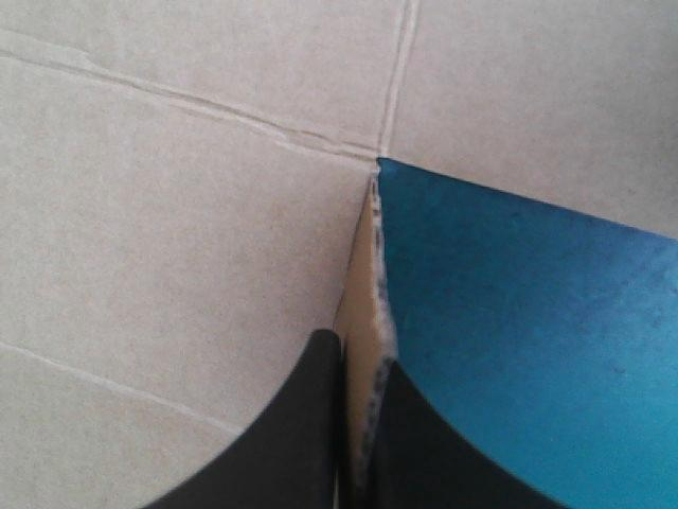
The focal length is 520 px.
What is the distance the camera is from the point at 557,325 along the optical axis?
0.462 feet

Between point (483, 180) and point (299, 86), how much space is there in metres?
0.054

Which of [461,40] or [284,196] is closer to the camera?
[461,40]

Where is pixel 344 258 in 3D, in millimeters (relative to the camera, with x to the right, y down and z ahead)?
(2, 8, 150)

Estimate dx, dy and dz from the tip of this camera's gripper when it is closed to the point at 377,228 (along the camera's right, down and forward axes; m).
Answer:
(0.009, -0.032, 0.011)

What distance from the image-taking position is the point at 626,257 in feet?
0.430

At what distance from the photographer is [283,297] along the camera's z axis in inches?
6.25

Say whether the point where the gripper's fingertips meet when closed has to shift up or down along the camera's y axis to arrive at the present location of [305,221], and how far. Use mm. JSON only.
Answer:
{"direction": "up", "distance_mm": 35}

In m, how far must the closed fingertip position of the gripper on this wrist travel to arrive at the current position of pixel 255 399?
0.062

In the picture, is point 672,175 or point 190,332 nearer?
point 672,175

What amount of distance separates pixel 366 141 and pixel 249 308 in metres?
0.064

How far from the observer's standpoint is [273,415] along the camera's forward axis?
83mm

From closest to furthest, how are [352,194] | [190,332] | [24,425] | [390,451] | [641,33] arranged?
[390,451] → [641,33] → [352,194] → [190,332] → [24,425]

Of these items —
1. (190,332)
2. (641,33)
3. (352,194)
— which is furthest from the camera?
(190,332)

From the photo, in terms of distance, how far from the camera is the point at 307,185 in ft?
0.479

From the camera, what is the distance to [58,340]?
0.186 m

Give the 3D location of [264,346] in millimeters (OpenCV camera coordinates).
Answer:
(-23, 37, 166)

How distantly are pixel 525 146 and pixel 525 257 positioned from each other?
2.9 cm

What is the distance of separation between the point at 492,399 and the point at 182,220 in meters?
0.106

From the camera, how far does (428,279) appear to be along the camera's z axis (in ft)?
0.479

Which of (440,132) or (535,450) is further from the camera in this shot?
(535,450)

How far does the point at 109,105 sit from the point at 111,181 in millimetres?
23

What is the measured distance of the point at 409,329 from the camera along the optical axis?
0.152 meters

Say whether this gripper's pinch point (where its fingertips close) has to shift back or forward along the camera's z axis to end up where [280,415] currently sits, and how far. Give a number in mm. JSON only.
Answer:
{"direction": "back", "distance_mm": 39}

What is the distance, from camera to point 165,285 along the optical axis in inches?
6.63

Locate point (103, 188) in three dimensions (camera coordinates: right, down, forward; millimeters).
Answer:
(-73, -13, 163)
